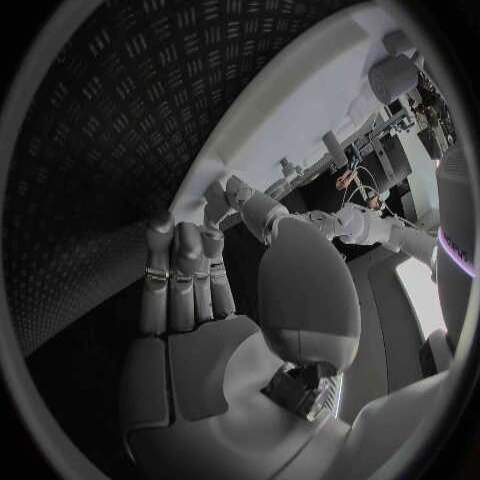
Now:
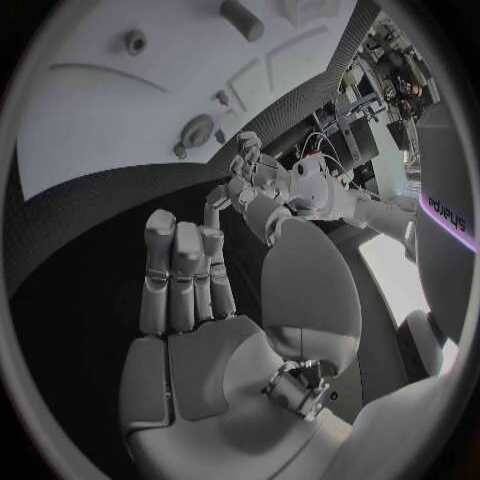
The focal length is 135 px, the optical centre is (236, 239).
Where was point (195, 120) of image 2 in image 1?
[277, 181]
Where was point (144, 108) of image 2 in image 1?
[257, 182]
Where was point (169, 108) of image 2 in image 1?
[268, 179]
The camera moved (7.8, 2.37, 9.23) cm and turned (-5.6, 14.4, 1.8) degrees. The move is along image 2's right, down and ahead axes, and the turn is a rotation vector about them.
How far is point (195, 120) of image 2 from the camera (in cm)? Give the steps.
In image 1: (277, 181)
Lens distortion: too large to triangulate
Depth by eye ≈ 17.2 cm
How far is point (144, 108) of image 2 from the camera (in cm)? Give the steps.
In image 1: (257, 182)
Lens distortion: too large to triangulate
Depth by eye ≈ 9.8 cm
